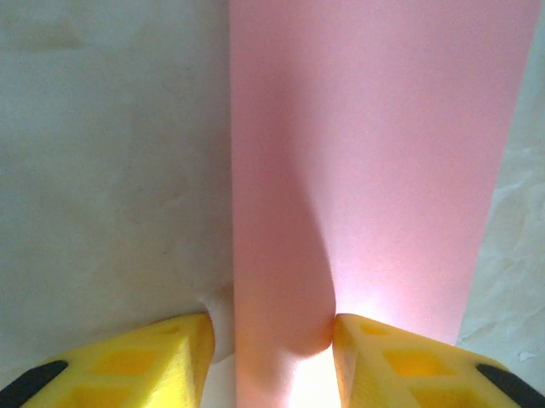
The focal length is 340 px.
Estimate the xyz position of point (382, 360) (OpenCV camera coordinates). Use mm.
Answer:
(23, 31, 66)

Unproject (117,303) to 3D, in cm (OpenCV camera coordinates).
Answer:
(-3.6, 2.3, 8.0)

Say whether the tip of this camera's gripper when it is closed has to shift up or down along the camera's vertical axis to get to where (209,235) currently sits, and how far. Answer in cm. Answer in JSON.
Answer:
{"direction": "up", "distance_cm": 2.7}

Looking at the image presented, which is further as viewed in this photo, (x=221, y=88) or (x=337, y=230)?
(x=337, y=230)

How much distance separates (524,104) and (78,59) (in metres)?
0.124

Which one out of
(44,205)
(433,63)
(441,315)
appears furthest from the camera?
(441,315)

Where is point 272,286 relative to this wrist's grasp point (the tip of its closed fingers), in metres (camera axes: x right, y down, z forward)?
(0.001, -0.012, -0.002)

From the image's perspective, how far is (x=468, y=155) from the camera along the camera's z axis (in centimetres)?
10.4

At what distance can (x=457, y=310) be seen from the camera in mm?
129

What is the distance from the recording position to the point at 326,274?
0.320 ft

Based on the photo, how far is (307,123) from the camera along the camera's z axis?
0.080m

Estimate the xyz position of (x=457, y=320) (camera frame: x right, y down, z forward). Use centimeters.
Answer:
(7.6, 4.5, 13.2)

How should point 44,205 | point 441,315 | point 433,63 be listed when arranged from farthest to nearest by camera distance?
point 441,315 → point 433,63 → point 44,205

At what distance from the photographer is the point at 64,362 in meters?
0.064

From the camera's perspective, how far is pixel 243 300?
91 millimetres

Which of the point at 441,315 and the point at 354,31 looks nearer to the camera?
the point at 354,31

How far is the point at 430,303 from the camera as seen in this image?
0.122 metres

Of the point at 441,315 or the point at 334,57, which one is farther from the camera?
the point at 441,315

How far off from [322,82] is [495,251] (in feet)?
0.325

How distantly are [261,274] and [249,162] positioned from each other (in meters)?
0.030

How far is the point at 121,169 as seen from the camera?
0.231 feet

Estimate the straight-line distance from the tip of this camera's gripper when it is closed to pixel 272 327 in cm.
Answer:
0.2

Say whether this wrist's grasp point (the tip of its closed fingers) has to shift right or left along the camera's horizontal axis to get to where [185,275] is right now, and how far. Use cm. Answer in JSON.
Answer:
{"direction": "left", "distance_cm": 2.1}

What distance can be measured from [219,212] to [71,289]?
0.124 feet

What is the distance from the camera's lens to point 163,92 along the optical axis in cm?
6.8

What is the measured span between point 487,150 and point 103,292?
0.119m
